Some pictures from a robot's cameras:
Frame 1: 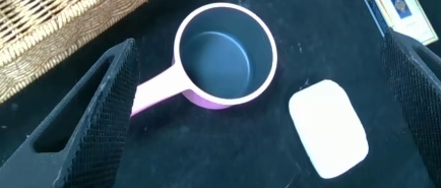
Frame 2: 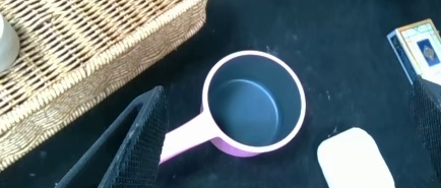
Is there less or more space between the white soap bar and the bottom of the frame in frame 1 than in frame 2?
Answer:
more
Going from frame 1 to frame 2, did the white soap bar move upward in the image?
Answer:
no
